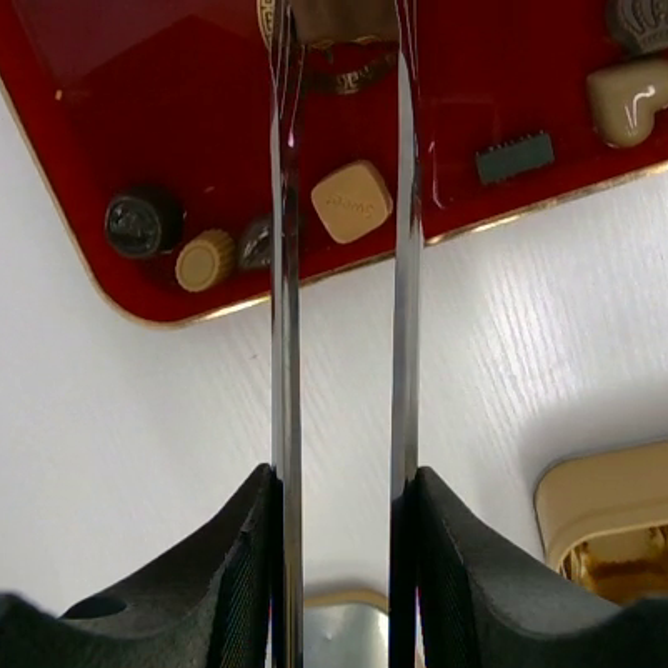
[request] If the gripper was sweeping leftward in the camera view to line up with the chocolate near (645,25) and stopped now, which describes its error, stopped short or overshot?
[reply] overshot
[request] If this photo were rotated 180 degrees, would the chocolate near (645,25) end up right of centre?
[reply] no
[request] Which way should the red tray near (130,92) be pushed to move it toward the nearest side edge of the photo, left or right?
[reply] left
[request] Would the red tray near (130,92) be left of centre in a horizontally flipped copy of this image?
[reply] no
